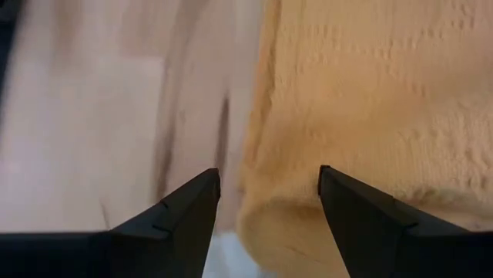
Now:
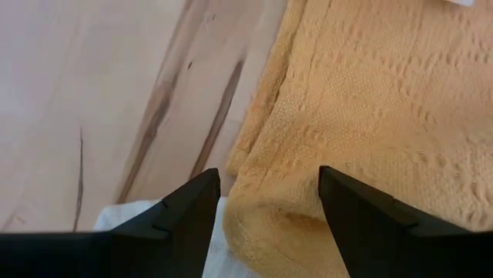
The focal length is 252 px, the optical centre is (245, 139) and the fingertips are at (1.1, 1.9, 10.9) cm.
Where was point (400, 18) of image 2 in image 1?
[371, 7]
